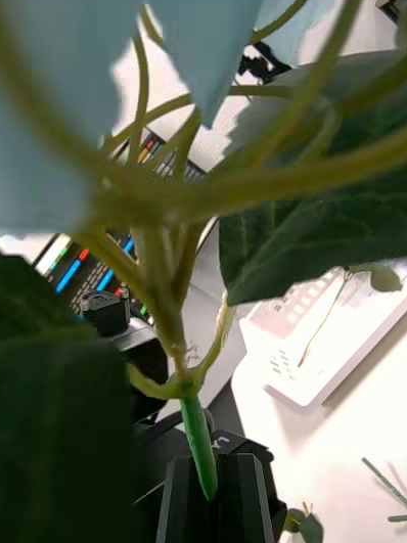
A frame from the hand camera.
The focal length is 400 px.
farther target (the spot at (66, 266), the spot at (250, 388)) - The spot at (66, 266).
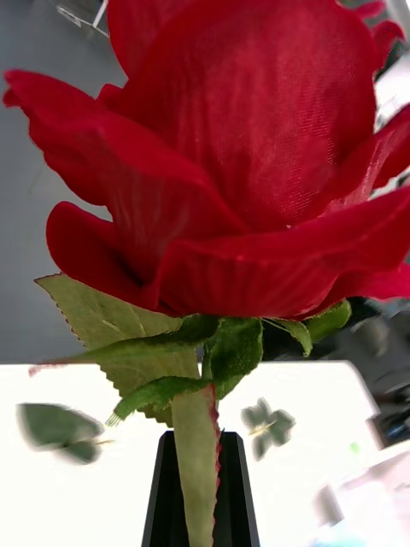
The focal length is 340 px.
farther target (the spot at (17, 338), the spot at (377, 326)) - The spot at (377, 326).
